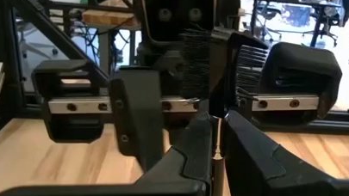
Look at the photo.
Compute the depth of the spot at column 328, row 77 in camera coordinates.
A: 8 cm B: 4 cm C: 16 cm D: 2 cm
C: 16 cm

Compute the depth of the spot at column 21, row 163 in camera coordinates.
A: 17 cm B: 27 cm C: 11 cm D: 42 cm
D: 42 cm

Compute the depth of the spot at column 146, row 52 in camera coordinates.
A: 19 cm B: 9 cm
A: 19 cm

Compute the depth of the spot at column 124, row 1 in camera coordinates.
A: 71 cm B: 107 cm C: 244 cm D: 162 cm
D: 162 cm

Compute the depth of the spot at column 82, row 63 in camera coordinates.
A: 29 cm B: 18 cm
B: 18 cm

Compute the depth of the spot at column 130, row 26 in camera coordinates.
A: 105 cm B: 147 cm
B: 147 cm

